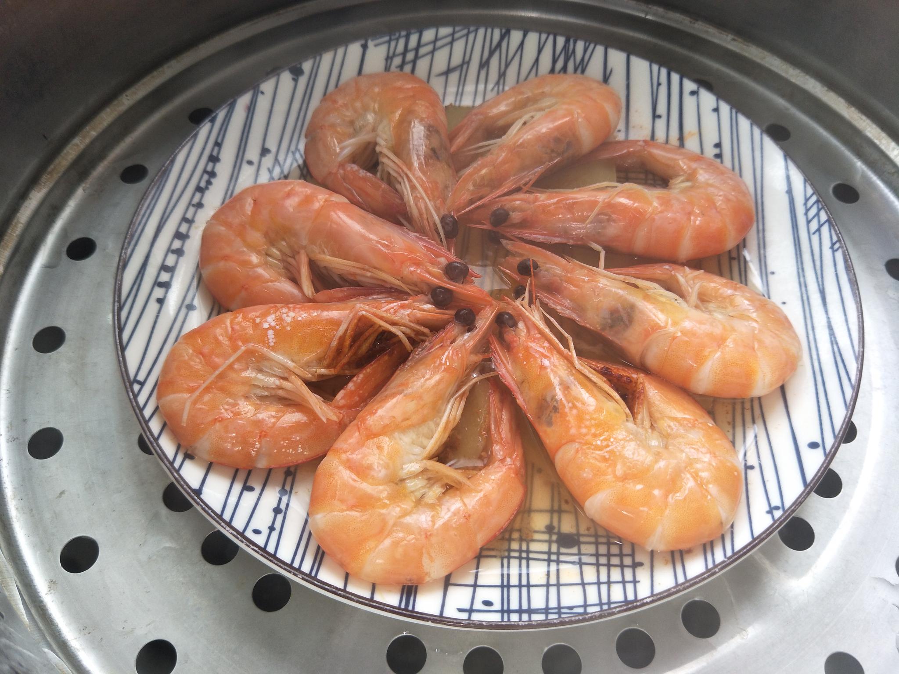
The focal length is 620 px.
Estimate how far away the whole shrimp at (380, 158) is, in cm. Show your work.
Endpoints: (395, 72), (396, 223)
Real span ~ 5.1 cm
Apparent span = sqrt((396 - 395)**2 + (223 - 72)**2) = 151 px
Depth = focal length * real span / apparent span = 620 * 5.1 / 151 = 20.9 cm
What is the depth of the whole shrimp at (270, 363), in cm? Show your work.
Endpoints: (179, 338), (448, 323)
Real span ~ 7.2 cm
Apparent span = sqrt((448 - 179)**2 + (338 - 323)**2) = 269 px
Depth = focal length * real span / apparent span = 620 * 7.2 / 269 = 16.6 cm
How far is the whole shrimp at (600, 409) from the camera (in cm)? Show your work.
Endpoints: (492, 359), (741, 492)
Real span ~ 7.3 cm
Apparent span = sqrt((741 - 492)**2 + (492 - 359)**2) = 282 px
Depth = focal length * real span / apparent span = 620 * 7.3 / 282 = 16.0 cm
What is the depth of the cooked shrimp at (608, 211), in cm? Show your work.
Endpoints: (488, 201), (744, 238)
Real span ~ 8.4 cm
Apparent span = sqrt((744 - 488)**2 + (238 - 201)**2) = 259 px
Depth = focal length * real span / apparent span = 620 * 8.4 / 259 = 20.1 cm
